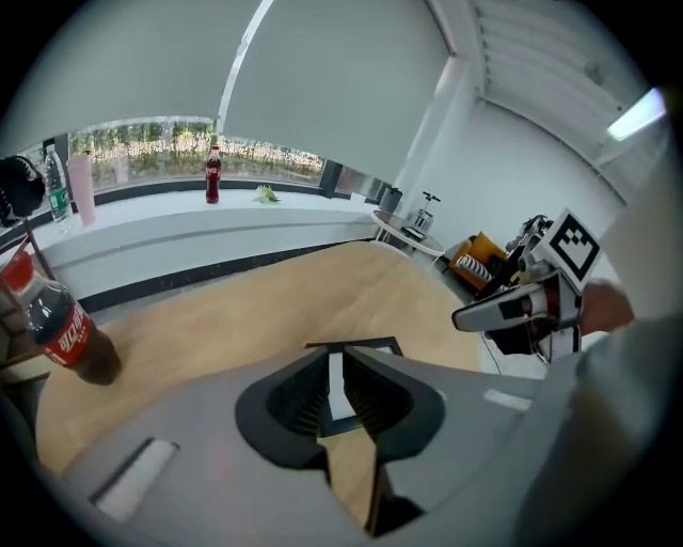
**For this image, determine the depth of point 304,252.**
around 114.6 cm

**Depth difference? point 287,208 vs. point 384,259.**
around 27.0 cm

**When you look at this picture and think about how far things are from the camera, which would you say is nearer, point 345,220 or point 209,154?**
point 209,154

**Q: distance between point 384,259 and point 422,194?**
around 195.1 cm

